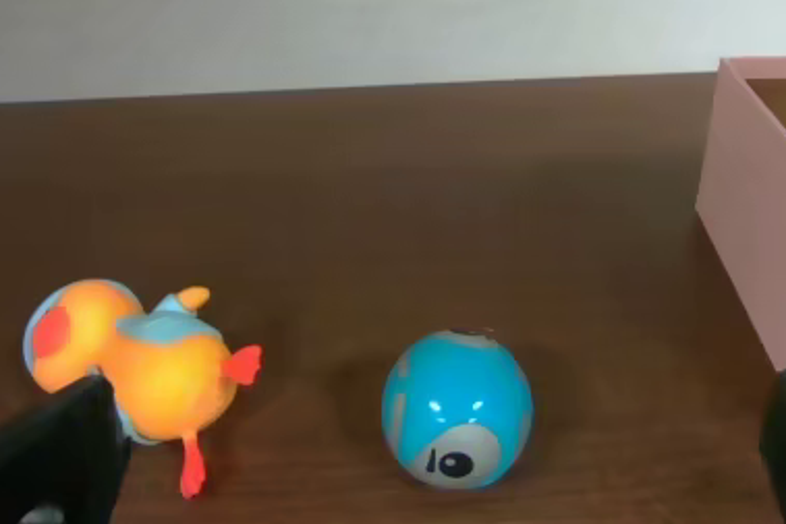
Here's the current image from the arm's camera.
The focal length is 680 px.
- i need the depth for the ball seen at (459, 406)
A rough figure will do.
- Maybe 241 millimetres.
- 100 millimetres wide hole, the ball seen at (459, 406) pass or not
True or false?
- True.
